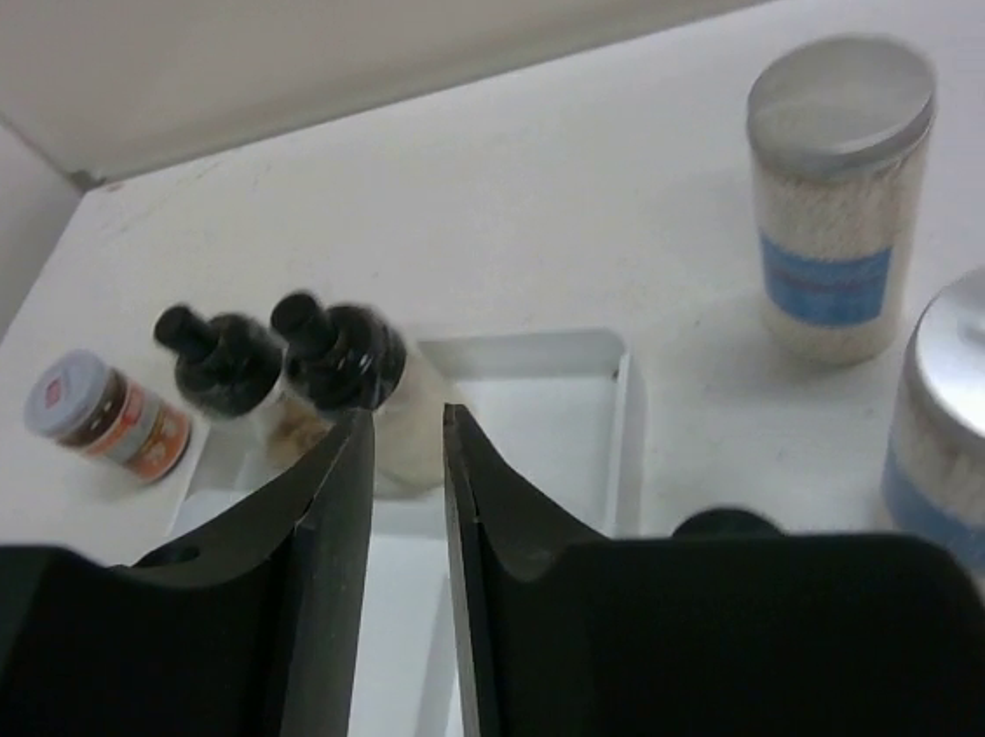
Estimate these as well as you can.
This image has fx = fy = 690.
[request] How much further along its pointing direction must the tool tip go to reach the level of the tray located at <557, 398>? Tell me briefly.
[reply] Around 14.2 centimeters forward.
[request] What's the camera's distance to the silver-capped jar located at <933, 485>? Tell me briefly.
[reply] I'd estimate 20.5 centimeters.
[request] Would a move to the left bring the gripper in line with the tray? Yes or no?
[reply] No
[request] Sideways, where's the silver-capped jar located at <933, 485> compared to the fingertips? Tell me briefly.
[reply] My estimate is 15.7 centimeters right.
